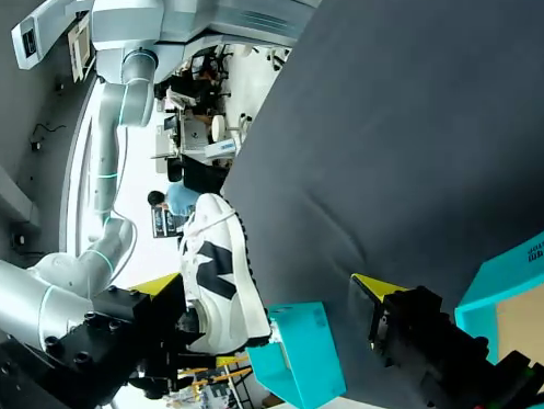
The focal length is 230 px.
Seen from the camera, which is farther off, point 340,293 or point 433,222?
point 340,293
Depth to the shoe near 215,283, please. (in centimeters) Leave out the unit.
31.8
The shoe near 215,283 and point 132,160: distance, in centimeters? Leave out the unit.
385.0
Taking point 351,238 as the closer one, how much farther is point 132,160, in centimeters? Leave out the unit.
286.6
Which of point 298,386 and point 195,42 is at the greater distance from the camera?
point 195,42
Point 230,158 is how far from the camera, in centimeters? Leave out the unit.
329.0
